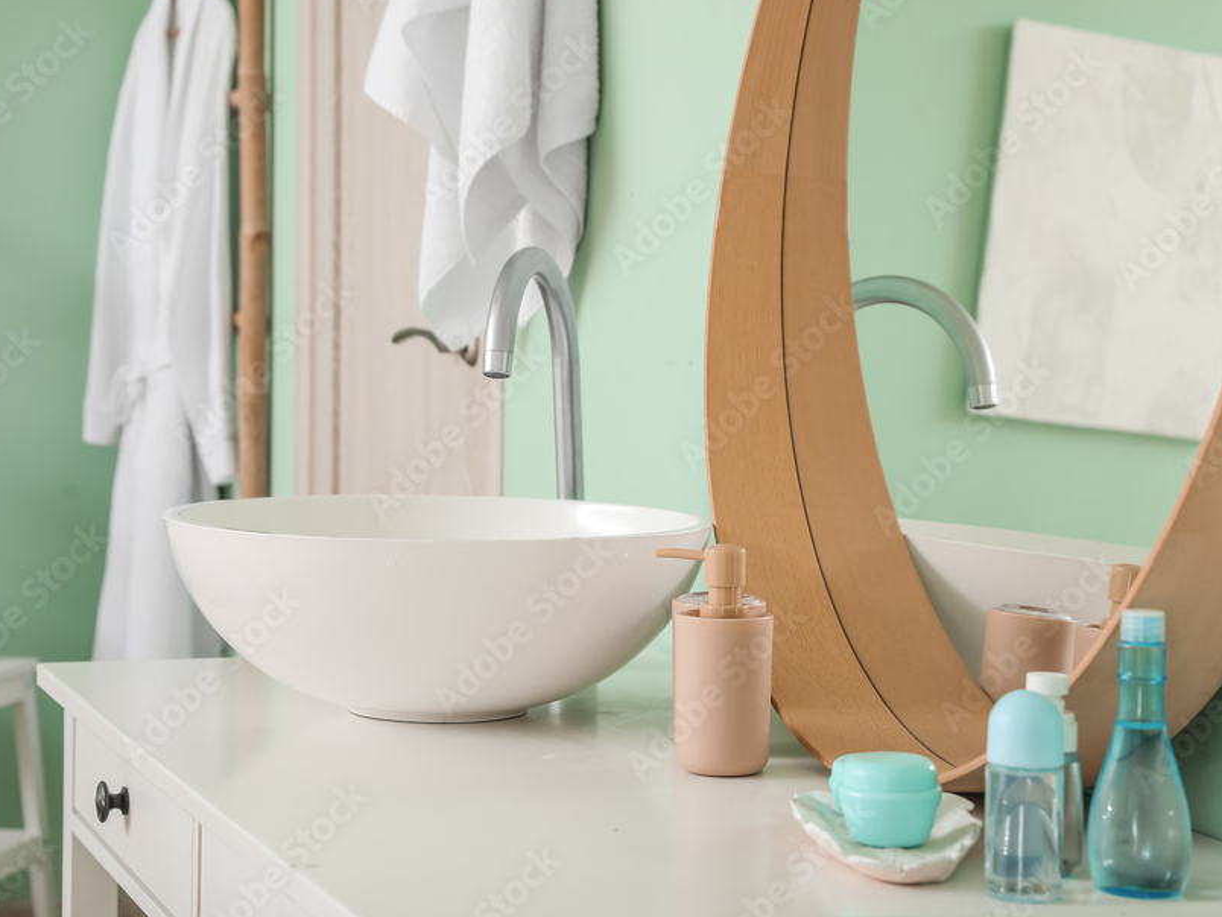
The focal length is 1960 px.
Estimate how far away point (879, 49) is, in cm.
159.8
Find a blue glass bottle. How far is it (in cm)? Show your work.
Pixel: (1140, 779)
Opposite edges: (1137, 894), (1143, 612)
Apparent size = sqrt((1143 - 1137)**2 + (894 - 612)**2) = 282 px
Physical size ~ 17.5 cm
Depth = focal length * physical size / apparent size = 1960 * 17.5 / 282 = 121.6 cm
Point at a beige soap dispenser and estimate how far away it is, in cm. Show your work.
Pixel: (722, 669)
Opposite edges: (716, 545), (725, 776)
Apparent size = sqrt((725 - 716)**2 + (776 - 545)**2) = 231 px
Physical size ~ 17.1 cm
Depth = focal length * physical size / apparent size = 1960 * 17.1 / 231 = 145.1 cm
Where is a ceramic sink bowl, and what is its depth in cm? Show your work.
Pixel: (430, 596)
Opposite edges: (189, 587), (681, 592)
Apparent size = sqrt((681 - 189)**2 + (592 - 587)**2) = 492 px
Physical size ~ 38.2 cm
Depth = focal length * physical size / apparent size = 1960 * 38.2 / 492 = 152.2 cm
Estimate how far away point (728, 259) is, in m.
1.661
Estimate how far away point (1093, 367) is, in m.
1.352
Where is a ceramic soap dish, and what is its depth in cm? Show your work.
Pixel: (892, 858)
Opposite edges: (794, 817), (970, 849)
Apparent size = sqrt((970 - 794)**2 + (849 - 817)**2) = 179 px
Physical size ~ 11.4 cm
Depth = focal length * physical size / apparent size = 1960 * 11.4 / 179 = 124.8 cm
